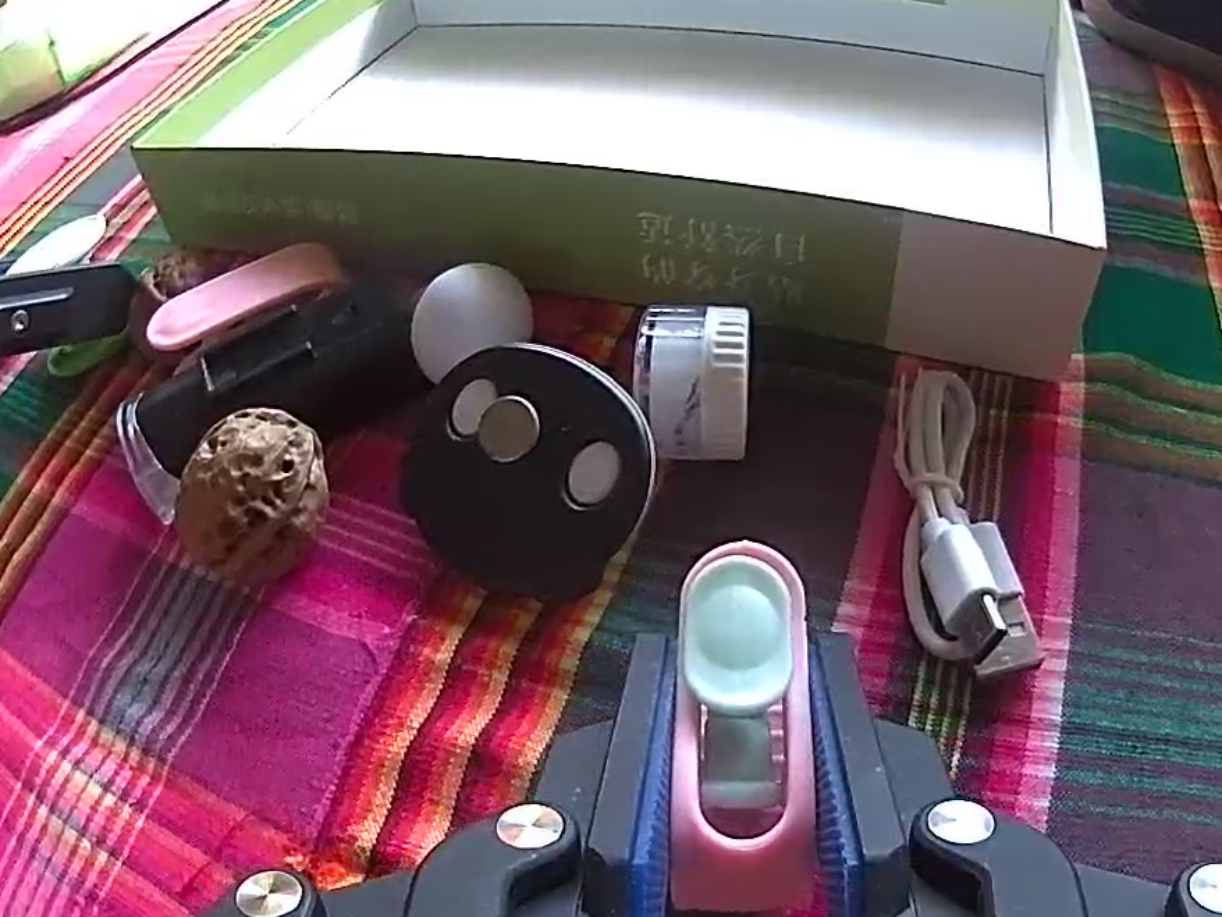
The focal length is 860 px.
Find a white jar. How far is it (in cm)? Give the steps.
Position in the image: (697, 383)
Opposite edges: (690, 461), (694, 305)
Size in the image = √((694 - 690)² + (461 - 305)²) = 156 px
True size ≈ 2.7 cm
Depth = focal length · true size / size in the image = 860 · 2.7 / 156 = 14.9 cm
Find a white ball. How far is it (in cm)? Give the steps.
Position in the image: (471, 320)
Opposite edges: (411, 342), (523, 288)
Size in the image = √((523 - 411)² + (342 - 288)²) = 124 px
True size ≈ 2.4 cm
Depth = focal length · true size / size in the image = 860 · 2.4 / 124 = 16.6 cm
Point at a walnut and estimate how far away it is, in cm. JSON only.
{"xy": [252, 494], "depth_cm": 12.7}
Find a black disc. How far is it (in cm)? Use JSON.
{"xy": [530, 473], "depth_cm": 13.6}
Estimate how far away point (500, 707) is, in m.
0.128
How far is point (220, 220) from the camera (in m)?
0.195
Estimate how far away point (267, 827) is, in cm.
11.3
